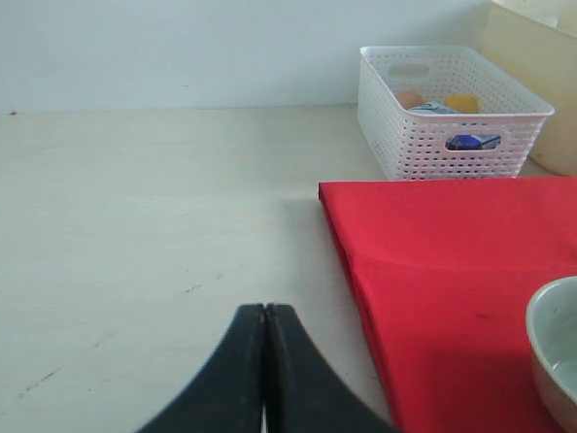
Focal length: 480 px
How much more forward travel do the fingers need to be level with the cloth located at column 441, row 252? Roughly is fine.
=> 26 centimetres
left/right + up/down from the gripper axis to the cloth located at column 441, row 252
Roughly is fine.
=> 15 centimetres to the right, 10 centimetres down
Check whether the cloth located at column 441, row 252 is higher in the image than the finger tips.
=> yes
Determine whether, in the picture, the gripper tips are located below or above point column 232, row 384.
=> above
